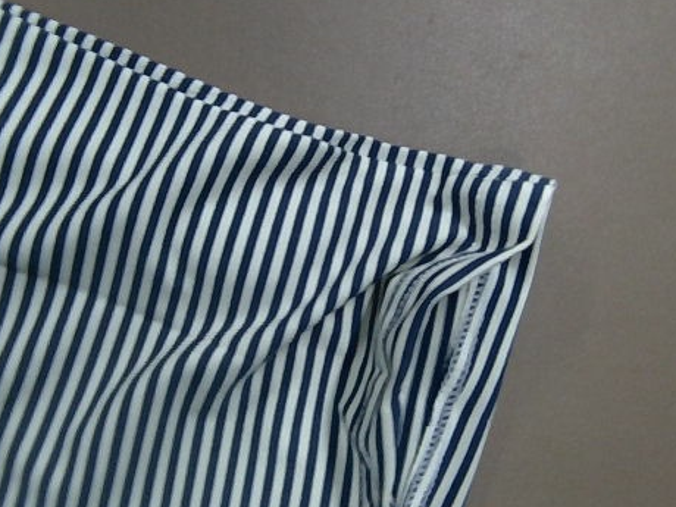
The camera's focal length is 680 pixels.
How much distance separates the camera from the spot at pixel (541, 31) (cm)?
24.0 cm
What is the distance between the camera and the spot at pixel (128, 102) (cm)?
21.3 cm
What's the distance from my viewpoint to the spot at pixel (412, 287) (cm)?
21.2 cm
Roughly how far is the spot at pixel (522, 347) from the spot at pixel (412, 287) in the actual scene (cm)?
4.8 cm
How much distance separates the camera from the spot at pixel (75, 350) (cm)?
20.3 cm
please estimate depth for the spot at pixel (404, 495)
I need it in cm.
22.2 cm
The spot at pixel (522, 347) — depth (cm)?
23.1 cm
